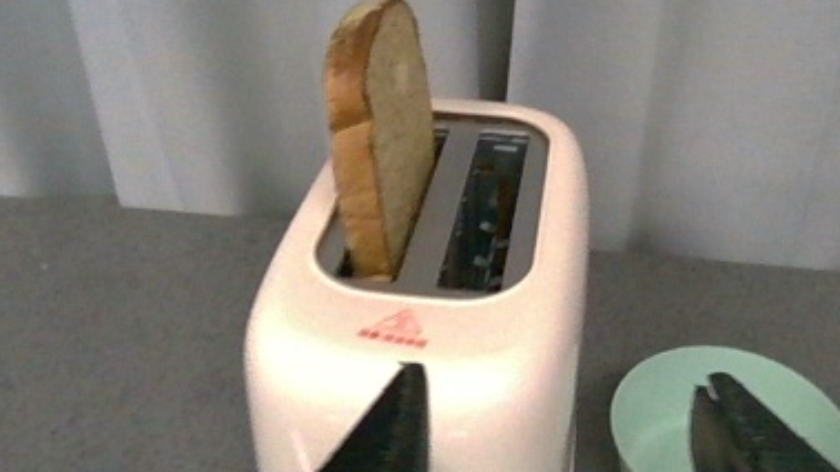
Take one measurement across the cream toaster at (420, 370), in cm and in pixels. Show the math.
Real size ~ 12.1 cm
Edges: (246, 358), (575, 382)
Size in pixels = sqrt((575 - 246)**2 + (382 - 358)**2) = 330 px
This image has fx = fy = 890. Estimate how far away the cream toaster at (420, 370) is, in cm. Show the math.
Depth = focal length * real size / size in pixels = 890 * 12.1 / 330 = 32.6 cm
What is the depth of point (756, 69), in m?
0.56
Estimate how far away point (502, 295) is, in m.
0.33
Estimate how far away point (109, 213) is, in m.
0.69
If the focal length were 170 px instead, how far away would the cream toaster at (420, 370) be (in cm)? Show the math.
Depth = focal length * real size / size in pixels = 170 * 12.1 / 330 = 6.2 cm
